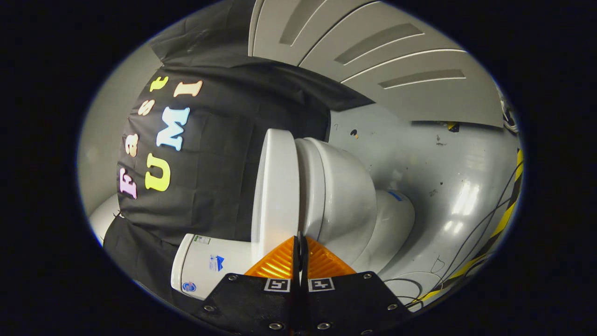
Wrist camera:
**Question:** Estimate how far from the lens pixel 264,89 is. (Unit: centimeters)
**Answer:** 88.8 cm.

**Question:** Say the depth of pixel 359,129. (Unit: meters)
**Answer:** About 0.683 m.

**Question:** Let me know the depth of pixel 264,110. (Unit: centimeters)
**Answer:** Roughly 94.0 cm.

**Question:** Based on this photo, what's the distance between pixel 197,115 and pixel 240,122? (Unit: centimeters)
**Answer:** About 34.9 cm apart.

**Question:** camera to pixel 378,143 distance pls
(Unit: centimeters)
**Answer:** About 54.8 cm.

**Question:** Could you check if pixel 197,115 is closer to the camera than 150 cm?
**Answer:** Yes

